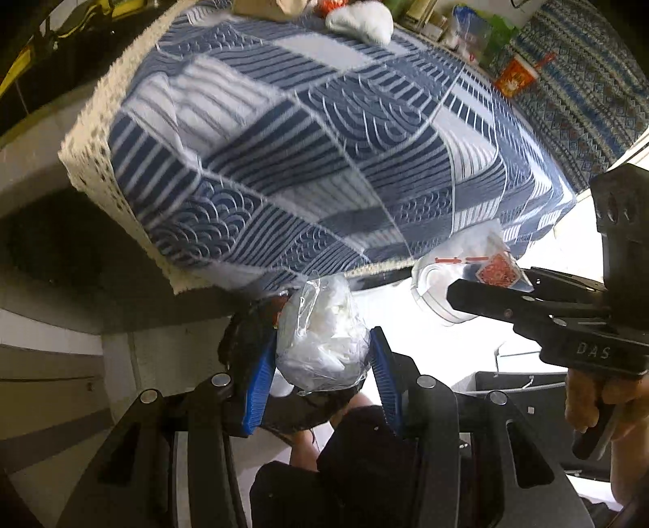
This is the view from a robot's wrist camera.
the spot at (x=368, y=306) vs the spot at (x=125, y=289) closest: The spot at (x=125, y=289)
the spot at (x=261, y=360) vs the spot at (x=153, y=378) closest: The spot at (x=261, y=360)
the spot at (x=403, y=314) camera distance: 110.3 centimetres
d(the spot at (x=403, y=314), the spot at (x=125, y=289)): 117.6 centimetres
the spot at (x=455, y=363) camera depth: 111.8 centimetres
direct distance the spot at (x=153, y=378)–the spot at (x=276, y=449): 51.9 centimetres
